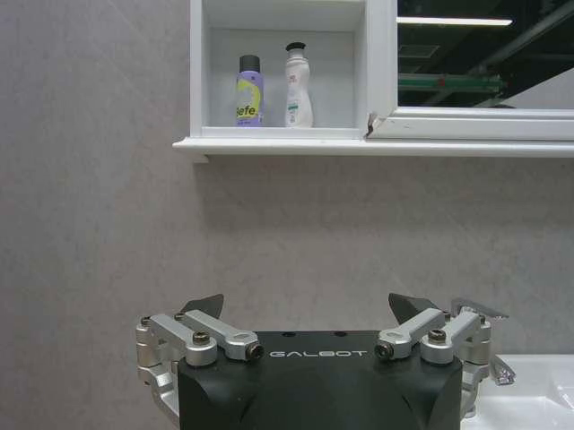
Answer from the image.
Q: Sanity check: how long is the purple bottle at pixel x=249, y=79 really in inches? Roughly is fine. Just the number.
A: 5
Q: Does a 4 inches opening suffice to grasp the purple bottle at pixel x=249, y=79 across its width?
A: Yes.
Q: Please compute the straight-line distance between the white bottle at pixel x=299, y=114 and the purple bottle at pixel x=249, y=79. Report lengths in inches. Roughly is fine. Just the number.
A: 4
